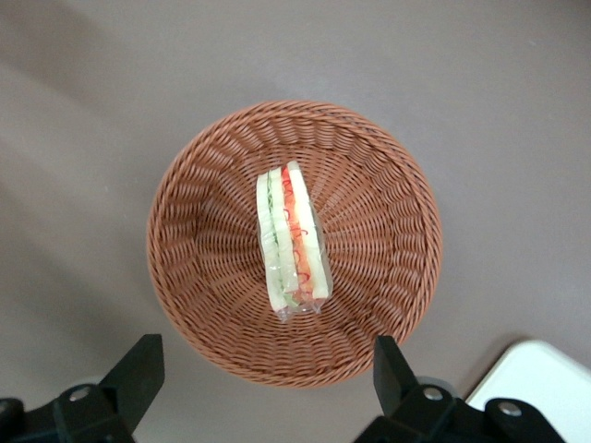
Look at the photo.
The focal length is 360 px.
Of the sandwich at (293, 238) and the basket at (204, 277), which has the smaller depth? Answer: sandwich
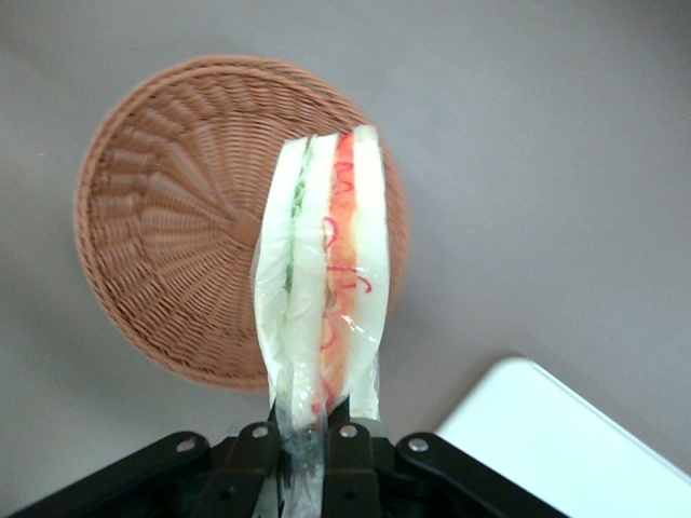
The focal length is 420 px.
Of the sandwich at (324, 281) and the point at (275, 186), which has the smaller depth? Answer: sandwich at (324, 281)
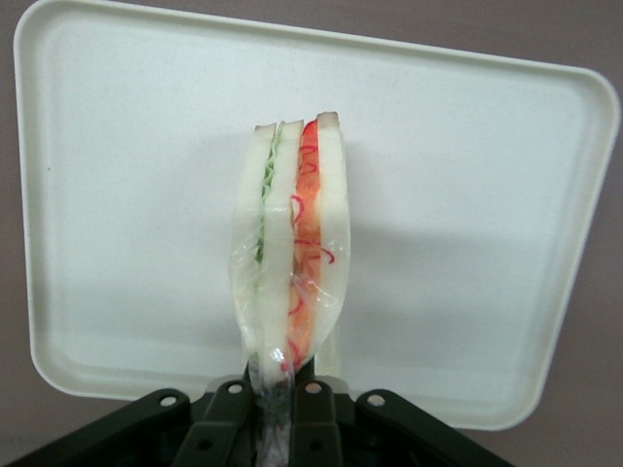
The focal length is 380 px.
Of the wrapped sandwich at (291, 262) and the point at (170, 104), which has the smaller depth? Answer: wrapped sandwich at (291, 262)
